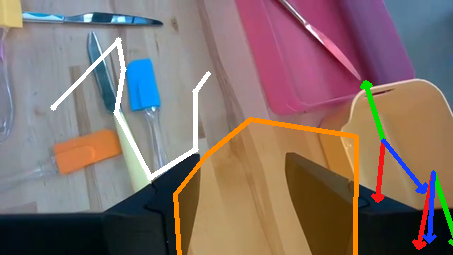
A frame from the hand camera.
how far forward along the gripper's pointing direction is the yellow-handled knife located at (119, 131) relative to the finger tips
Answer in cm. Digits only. 13.1
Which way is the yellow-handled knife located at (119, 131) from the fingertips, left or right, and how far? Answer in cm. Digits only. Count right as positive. -12.4
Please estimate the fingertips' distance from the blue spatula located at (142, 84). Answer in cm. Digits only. 19.6
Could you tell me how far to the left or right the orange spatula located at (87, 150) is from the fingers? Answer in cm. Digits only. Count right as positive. -15.1
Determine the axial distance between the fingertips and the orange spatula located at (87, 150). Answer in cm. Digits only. 11.2
